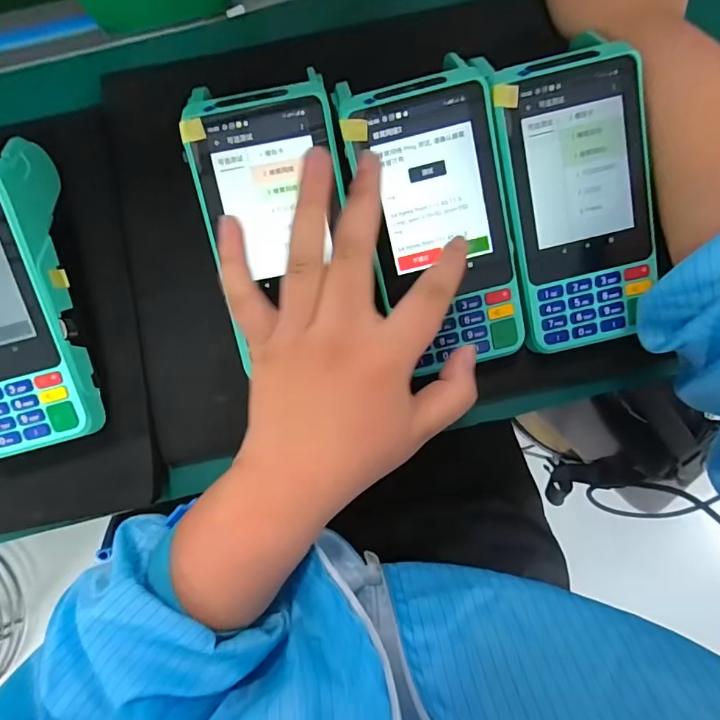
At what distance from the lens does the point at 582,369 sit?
0.928 ft

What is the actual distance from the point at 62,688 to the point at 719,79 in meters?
0.426

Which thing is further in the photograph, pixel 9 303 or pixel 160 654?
pixel 9 303

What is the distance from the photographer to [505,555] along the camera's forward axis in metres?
0.406

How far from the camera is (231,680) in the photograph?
0.714 ft

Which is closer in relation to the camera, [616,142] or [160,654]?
[160,654]

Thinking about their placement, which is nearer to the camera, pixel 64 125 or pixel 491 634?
pixel 491 634

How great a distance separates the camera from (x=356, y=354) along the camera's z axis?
0.195m

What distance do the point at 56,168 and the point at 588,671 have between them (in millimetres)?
380

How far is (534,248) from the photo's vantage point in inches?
9.76

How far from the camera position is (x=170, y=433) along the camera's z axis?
0.944 feet

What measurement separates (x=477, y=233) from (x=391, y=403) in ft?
0.348

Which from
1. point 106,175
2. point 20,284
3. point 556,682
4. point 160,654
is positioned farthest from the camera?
point 106,175

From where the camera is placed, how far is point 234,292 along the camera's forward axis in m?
0.206

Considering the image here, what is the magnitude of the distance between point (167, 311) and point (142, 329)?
21mm

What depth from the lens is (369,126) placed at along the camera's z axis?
0.229 m

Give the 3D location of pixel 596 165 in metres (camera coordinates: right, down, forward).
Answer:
(0.122, -0.100, 0.238)

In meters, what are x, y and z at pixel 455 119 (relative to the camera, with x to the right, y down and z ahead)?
(0.048, -0.120, 0.230)

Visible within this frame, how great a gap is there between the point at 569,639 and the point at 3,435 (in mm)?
296

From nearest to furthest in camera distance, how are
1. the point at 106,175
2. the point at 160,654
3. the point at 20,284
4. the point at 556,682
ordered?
the point at 556,682 < the point at 160,654 < the point at 20,284 < the point at 106,175

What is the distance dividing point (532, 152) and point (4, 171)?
10.58 inches

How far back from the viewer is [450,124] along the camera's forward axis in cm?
23.1

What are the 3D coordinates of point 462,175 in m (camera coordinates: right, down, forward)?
(0.053, -0.095, 0.236)
